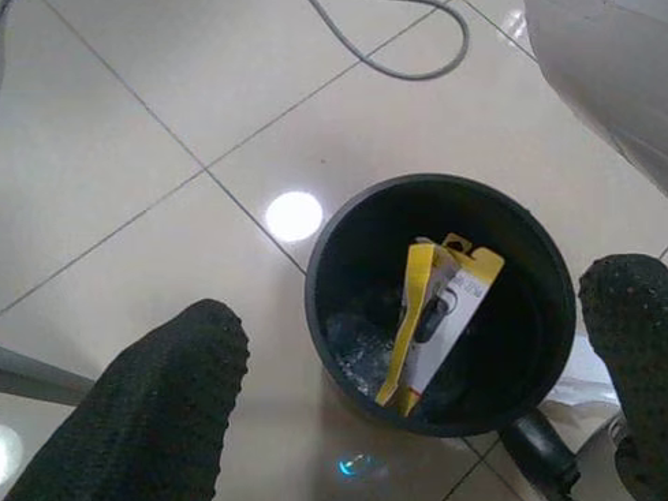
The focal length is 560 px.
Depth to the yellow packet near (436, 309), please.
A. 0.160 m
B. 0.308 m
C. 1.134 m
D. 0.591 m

D.

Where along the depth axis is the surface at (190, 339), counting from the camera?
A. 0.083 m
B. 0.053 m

A.

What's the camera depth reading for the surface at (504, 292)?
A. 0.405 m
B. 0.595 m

B.

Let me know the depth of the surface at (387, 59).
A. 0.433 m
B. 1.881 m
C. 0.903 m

C.

